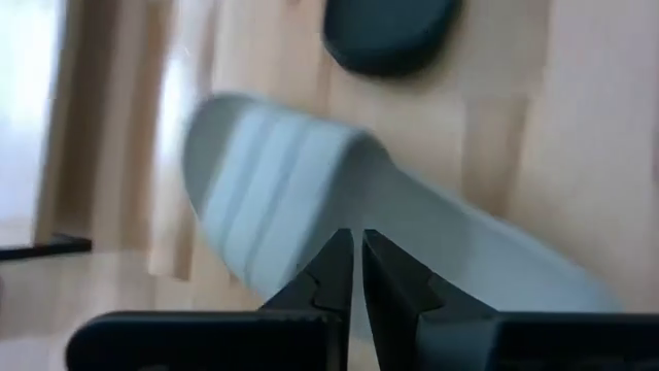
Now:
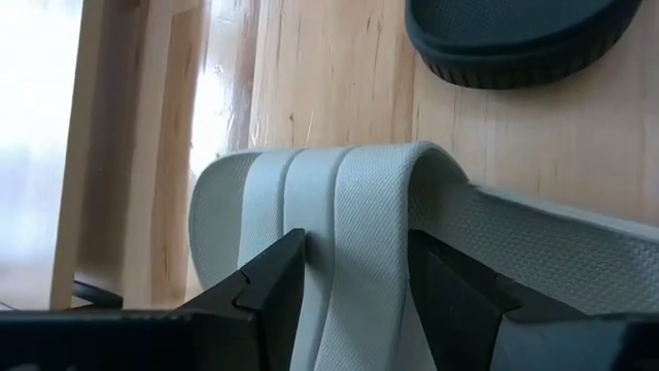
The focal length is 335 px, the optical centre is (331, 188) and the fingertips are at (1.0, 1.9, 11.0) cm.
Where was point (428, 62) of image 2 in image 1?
[336, 59]
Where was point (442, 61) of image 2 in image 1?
[342, 60]
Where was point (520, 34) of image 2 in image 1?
[386, 44]
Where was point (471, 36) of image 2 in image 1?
[358, 45]
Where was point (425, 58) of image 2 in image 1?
[333, 56]
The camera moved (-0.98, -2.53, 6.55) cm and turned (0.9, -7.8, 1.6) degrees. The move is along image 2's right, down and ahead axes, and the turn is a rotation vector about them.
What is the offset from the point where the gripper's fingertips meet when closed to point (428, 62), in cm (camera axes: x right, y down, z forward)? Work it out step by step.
Same point in image 1: (336, 59)
Lens distortion: small
Without the rotation = (336, 59) rotated by (-0.9, 7.8, -1.6) degrees = (378, 63)
Parallax in x = 378 − 428 = -50 px
Pixels from centre = 378 − 331 = 47 px
Depth = (focal length × move right − pixels from centre × move ahead) / parallax = (335 × (-0.98) − 47 × 6.55) / (-50) = (-328.3 − 307.85) / (-50) = -636.15 / (-50) = 12.7 cm
Right of the camera = (x − centre x) × depth / focal length = (428 − 331) × 12.7 / 335 = 3.7 cm
Down from the camera = (y − centre y) × depth / focal length = (62 − 188) × 12.7 / 335 = -4.8 cm
From the fingertips = (right, down, depth) − fingertips = (3.7, -4.8, 12.7) − (1.0, 1.9, 11.0) = (2.7, -6.7, 1.7) cm
Between the fingers? no
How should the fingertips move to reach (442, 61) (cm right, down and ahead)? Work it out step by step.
Same point in image 1: (342, 60)
Lens distortion: small
Without the rotation = (342, 60) rotated by (-0.9, 7.8, -1.6) degrees = (384, 63)
Parallax in x = 384 − 442 = -58 px
Pixels from centre = 384 − 331 = 53 px
Depth = (focal length × move right − pixels from centre × move ahead) / parallax = (335 × (-0.98) − 53 × 6.55) / (-58) = (-328.3 − 347.15) / (-58) = -675.45 / (-58) = 11.6 cm
Right of the camera = (x − centre x) × depth / focal length = (442 − 331) × 11.6 / 335 = 3.8 cm
Down from the camera = (y − centre y) × depth / focal length = (61 − 188) × 11.6 / 335 = -4.4 cm
From the fingertips = (right, down, depth) − fingertips = (3.8, -4.4, 11.6) − (1.0, 1.9, 11.0) = (2.8, -6.3, 0.6) cm
Between the fingers? no
